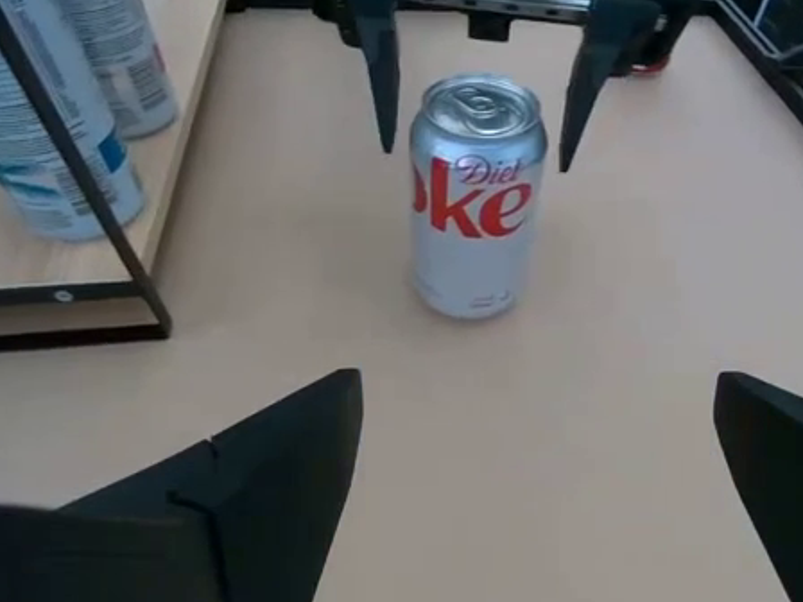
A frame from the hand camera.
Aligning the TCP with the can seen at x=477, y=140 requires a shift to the left.
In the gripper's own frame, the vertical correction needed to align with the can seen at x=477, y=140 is 1.3 in up.
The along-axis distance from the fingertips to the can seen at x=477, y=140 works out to 6.1 in.
